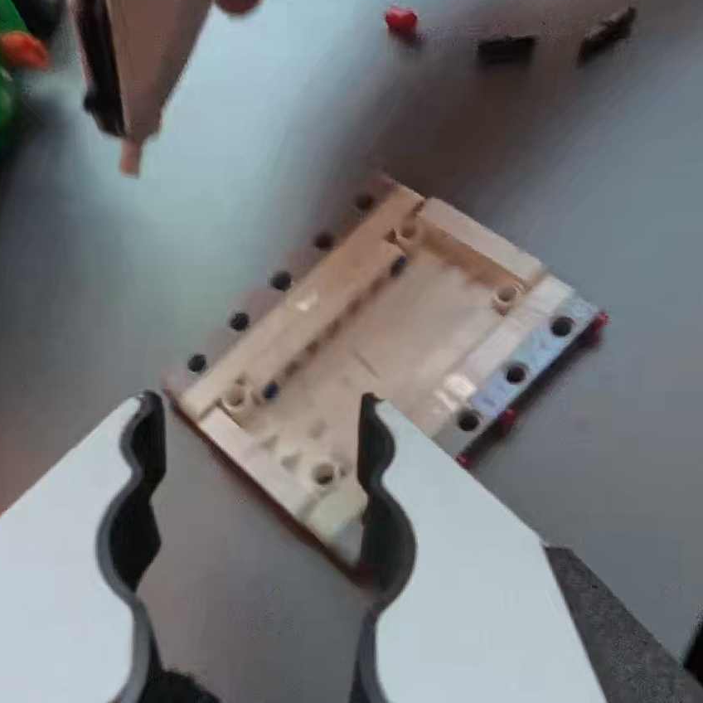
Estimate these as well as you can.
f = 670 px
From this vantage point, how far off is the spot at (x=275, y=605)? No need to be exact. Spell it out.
Fifteen centimetres.

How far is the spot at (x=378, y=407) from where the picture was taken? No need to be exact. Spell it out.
Thirteen centimetres.

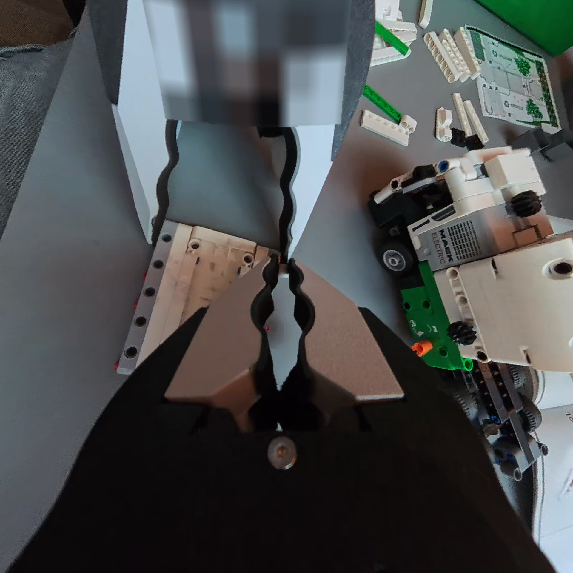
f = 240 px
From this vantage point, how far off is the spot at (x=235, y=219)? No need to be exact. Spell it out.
Sixteen centimetres.

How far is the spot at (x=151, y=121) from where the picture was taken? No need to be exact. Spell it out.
Ten centimetres.

